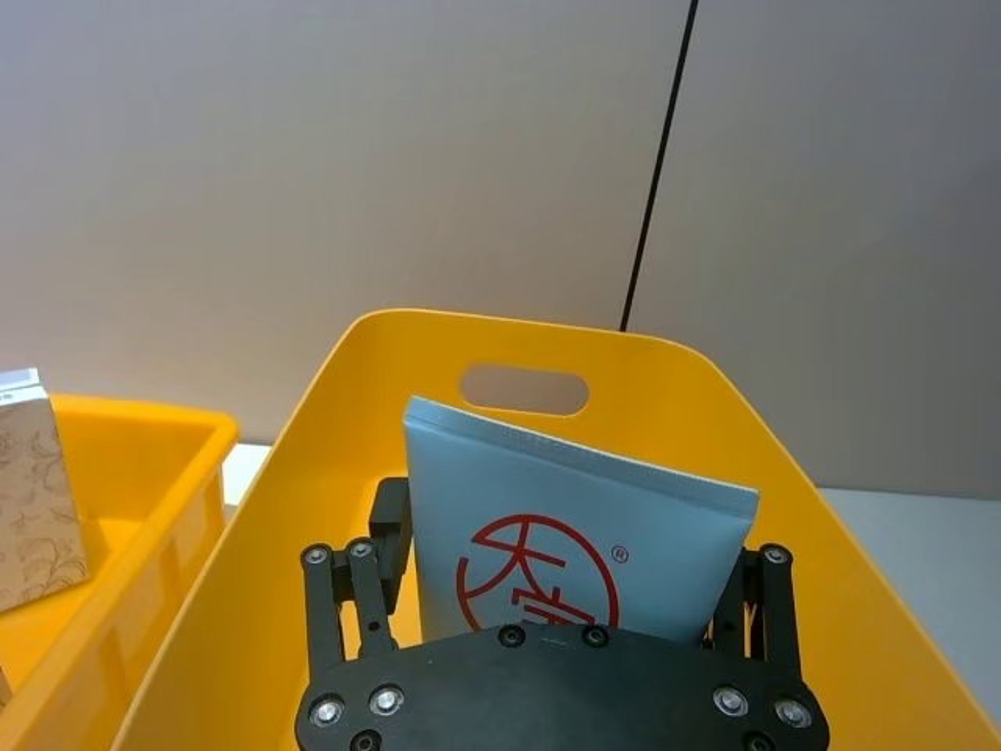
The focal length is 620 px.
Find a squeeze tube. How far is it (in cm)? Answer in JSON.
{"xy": [582, 509], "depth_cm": 13.5}
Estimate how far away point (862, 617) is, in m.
0.203
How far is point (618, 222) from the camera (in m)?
0.369
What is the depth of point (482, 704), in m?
0.108
